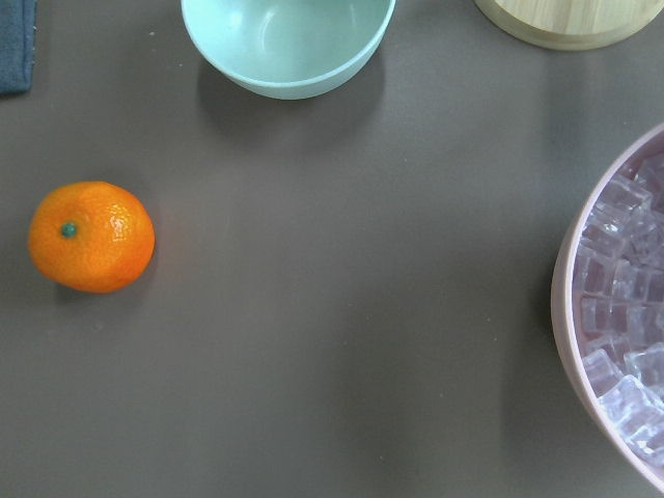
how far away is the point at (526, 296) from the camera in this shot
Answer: Approximately 0.310m.
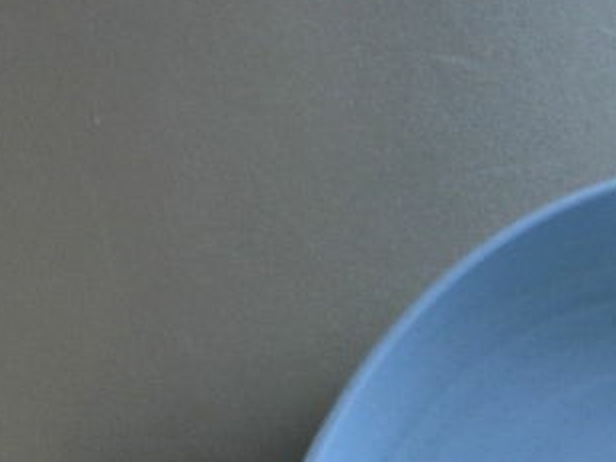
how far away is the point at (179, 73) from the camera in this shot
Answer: Approximately 0.204m.
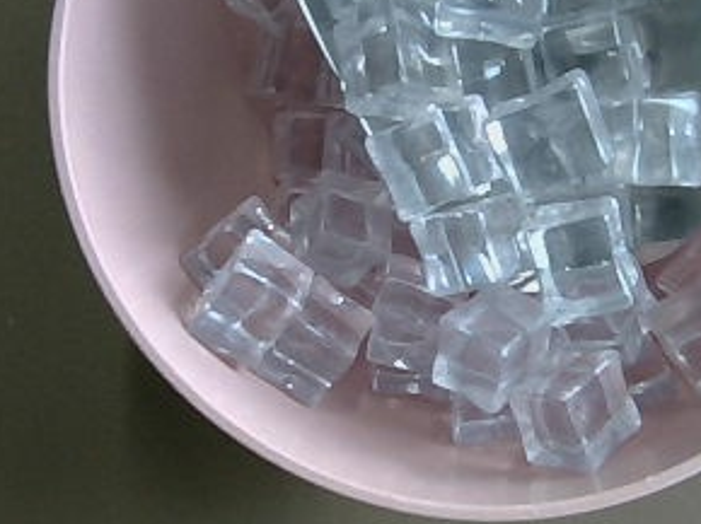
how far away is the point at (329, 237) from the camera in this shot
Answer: Approximately 0.296m.
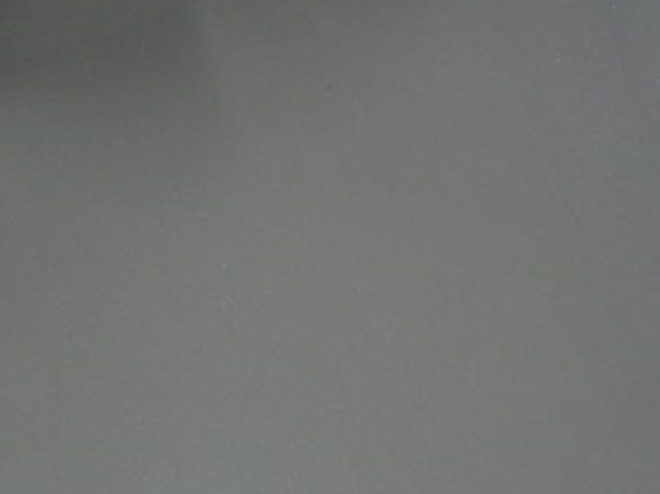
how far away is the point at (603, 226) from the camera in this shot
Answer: Approximately 0.361m.
